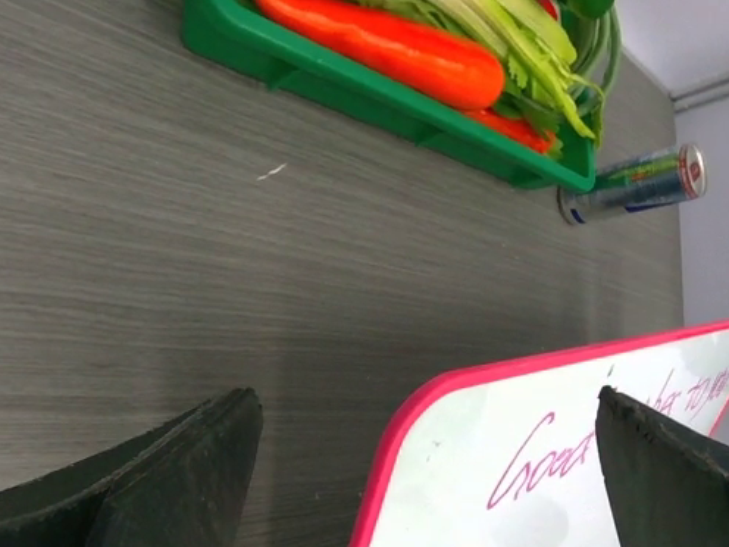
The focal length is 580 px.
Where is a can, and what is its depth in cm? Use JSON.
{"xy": [662, 178], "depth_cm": 52.8}
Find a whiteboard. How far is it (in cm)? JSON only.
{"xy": [485, 546], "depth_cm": 27.9}
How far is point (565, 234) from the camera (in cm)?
60.5
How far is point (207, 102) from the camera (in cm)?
32.6
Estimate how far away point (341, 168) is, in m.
0.394
